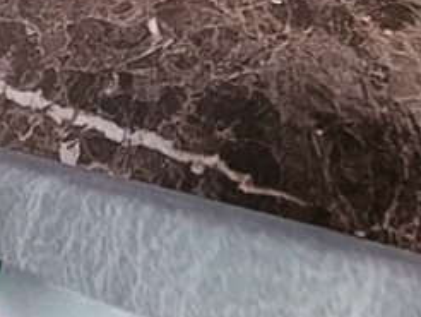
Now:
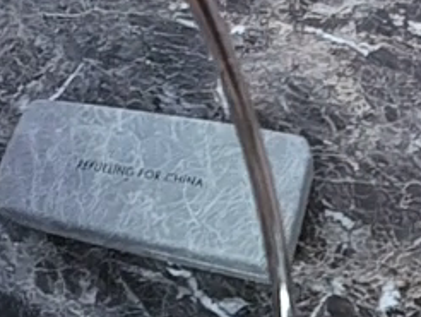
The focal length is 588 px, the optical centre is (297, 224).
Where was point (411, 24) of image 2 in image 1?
out of view
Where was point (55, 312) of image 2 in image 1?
out of view
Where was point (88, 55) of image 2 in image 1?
out of view
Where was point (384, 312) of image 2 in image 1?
out of view
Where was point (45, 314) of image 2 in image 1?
out of view
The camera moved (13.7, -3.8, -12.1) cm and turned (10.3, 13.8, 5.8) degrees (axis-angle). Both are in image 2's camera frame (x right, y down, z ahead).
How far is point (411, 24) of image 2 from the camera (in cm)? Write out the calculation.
Match in image 1: out of view, so can't triangulate
Estimated depth ≈ 33.4 cm
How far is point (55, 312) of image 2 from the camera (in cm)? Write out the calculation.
Match in image 1: out of view, so can't triangulate
Estimated depth ≈ 28.6 cm
